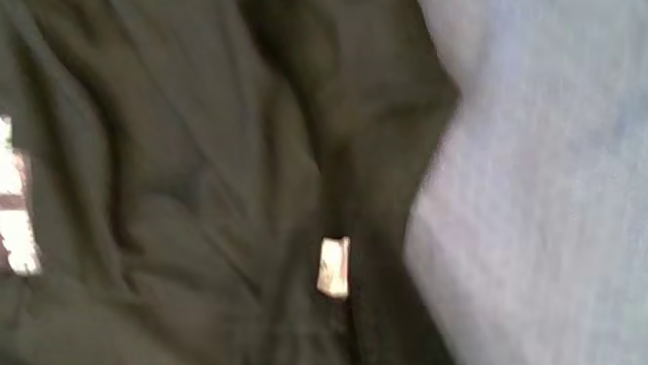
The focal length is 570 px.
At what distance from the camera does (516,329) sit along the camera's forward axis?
23.4 centimetres

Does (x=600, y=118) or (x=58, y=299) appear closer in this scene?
(x=600, y=118)

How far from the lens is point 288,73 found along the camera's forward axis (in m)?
0.222

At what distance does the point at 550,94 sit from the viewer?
0.722 ft

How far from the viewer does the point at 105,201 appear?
270mm

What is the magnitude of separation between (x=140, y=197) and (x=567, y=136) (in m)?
0.184

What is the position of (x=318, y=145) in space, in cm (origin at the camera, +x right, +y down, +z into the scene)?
(-0.3, -1.3, 21.6)

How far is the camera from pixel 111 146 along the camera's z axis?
26.8 centimetres

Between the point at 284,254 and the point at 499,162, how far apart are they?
9.2cm

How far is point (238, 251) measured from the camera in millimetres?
232

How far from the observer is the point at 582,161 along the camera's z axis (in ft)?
0.722

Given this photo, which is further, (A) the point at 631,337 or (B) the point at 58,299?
(B) the point at 58,299

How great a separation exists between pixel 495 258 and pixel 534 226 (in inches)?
0.79

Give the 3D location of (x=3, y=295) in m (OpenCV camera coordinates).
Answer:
(-0.194, 0.067, 0.324)

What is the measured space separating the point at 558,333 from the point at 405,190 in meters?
0.084

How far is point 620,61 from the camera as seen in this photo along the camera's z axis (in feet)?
0.688

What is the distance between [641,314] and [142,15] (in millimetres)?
233

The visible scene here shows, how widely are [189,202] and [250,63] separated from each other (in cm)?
6.6

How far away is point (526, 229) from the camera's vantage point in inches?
9.10

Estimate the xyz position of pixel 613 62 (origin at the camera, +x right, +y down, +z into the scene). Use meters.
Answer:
(0.101, -0.042, 0.210)
